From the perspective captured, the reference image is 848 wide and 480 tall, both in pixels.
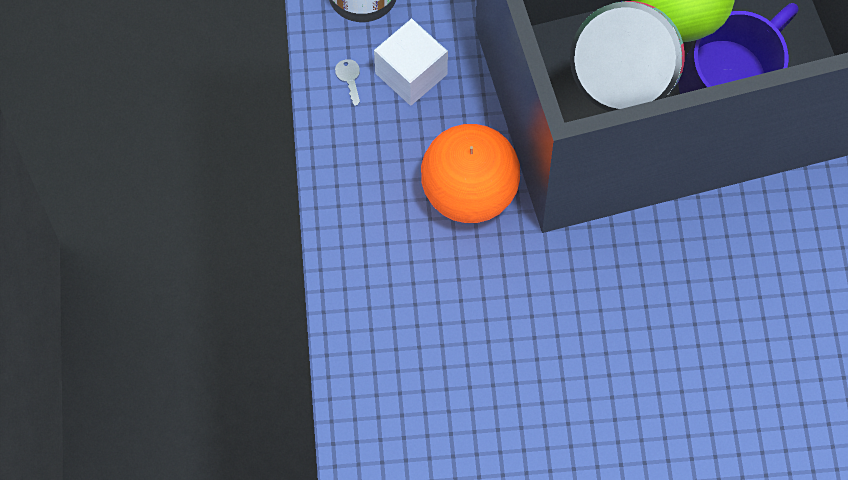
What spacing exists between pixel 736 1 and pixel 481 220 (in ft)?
1.030

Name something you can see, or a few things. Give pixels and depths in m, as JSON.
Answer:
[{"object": "can", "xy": [626, 55], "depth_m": 1.477}, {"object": "key", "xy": [349, 77], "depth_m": 1.657}]

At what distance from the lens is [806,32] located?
1.673 meters

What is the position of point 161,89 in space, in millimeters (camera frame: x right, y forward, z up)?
(-334, 2478, 191)

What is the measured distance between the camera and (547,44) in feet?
5.477

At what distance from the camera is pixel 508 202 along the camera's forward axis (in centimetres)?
157.2

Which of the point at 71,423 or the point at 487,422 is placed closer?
the point at 487,422

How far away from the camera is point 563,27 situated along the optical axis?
1.676 metres

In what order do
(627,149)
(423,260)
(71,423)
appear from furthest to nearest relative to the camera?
(71,423) > (423,260) > (627,149)

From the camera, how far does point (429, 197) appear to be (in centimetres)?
157.3

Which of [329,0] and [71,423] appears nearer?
[329,0]

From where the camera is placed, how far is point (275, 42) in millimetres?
2505

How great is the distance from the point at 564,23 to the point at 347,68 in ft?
0.627

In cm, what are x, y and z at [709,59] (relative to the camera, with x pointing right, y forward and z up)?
(23.8, 162.8, 15.1)

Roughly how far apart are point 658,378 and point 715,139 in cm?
19.5

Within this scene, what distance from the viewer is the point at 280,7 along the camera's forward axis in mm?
2525

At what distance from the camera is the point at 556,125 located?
1.451 m

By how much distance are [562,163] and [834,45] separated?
316 mm
